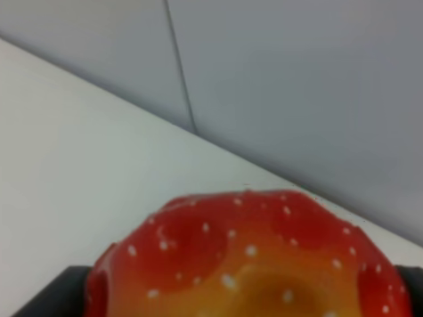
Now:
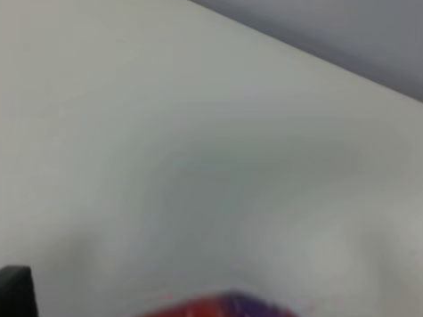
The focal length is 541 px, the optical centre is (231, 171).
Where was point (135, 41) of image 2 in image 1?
[161, 176]
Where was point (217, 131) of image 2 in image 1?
hidden
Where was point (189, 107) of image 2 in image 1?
hidden
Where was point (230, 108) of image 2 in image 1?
hidden
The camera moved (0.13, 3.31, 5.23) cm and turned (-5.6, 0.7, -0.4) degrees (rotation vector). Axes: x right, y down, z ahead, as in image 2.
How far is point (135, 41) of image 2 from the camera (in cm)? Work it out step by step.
Match in image 1: (161, 176)
Lens distortion: small
With the camera's turn undone = (161, 176) rotated by (5.6, -0.7, 0.4) degrees = (154, 122)
Parallax in y = 122 − 41 = 81 px
Pixels from centre = 122 − 171 = -49 px
Depth = (focal length × move down − pixels from centre × move ahead) / parallax = (541 × 3.31 − (-49) × 5.23) / 81 = (1790.71 − (-256.27)) / 81 = 2046.98 / 81 = 25.3 cm
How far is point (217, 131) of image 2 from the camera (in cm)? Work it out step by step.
Match in image 1: hidden, so can't triangulate
Depth by eye ≈ 22.2 cm
